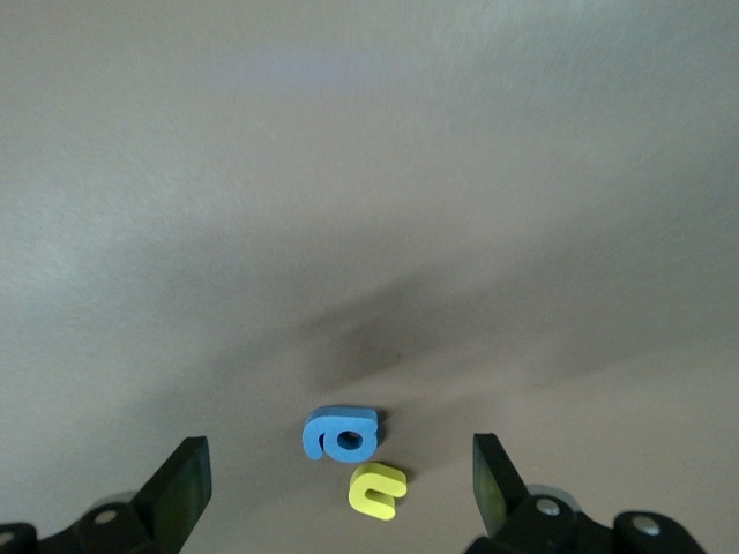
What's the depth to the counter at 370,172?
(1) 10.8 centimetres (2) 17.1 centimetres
2
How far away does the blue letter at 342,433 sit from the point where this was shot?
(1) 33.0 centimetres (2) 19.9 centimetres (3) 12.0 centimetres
2
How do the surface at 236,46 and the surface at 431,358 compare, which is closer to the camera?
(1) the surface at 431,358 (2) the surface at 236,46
2
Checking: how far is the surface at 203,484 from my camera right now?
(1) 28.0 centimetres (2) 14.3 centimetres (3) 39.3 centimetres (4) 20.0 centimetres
2
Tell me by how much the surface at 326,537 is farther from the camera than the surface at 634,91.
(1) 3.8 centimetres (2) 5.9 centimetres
2
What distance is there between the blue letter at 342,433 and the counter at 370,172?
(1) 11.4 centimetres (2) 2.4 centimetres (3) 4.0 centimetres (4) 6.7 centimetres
1
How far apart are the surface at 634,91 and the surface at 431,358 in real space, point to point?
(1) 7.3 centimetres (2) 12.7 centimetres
2
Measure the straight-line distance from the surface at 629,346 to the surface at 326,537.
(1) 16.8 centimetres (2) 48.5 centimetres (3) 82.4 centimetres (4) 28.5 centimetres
1
